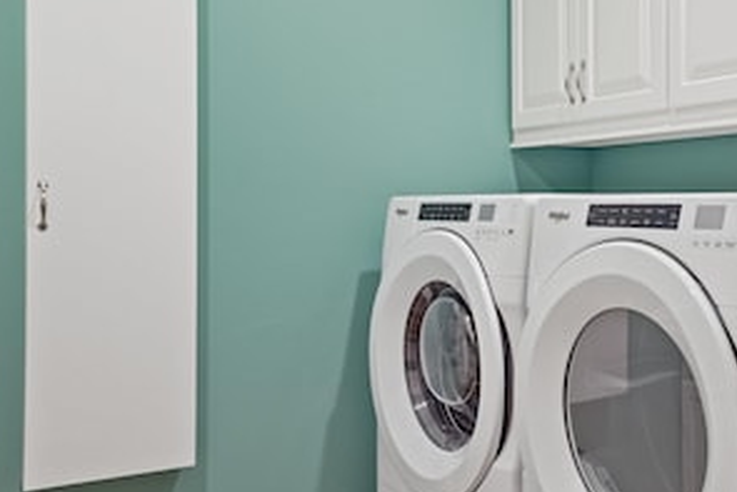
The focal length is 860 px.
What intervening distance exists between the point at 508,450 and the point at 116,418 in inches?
37.2

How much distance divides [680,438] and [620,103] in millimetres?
994

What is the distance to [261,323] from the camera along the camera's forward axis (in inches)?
94.3

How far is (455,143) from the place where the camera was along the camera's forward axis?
261 cm

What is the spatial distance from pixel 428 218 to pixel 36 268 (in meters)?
0.89

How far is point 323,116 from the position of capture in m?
2.44

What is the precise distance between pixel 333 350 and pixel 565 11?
1.16 meters

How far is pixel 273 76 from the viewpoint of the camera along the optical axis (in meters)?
2.38

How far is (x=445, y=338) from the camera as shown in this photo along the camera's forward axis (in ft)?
7.18

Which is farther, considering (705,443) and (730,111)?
(730,111)

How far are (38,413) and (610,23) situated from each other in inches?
65.6

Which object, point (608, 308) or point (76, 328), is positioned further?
point (76, 328)

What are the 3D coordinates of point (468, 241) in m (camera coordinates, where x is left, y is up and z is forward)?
(-0.23, 0.01, 1.94)

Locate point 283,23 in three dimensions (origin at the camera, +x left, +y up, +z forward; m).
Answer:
(0.22, 0.61, 2.38)

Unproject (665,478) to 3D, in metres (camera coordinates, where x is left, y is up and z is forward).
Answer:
(-0.53, -0.42, 1.49)

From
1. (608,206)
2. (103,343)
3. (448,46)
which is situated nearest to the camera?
(608,206)

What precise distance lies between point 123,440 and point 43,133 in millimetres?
738

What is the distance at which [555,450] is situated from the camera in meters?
1.68

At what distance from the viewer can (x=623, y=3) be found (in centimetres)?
212

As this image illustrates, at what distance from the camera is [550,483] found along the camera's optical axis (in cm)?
166

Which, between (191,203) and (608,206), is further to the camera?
(191,203)

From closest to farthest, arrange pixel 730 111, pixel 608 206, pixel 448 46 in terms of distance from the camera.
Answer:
1. pixel 608 206
2. pixel 730 111
3. pixel 448 46

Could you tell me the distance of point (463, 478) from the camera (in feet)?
6.33
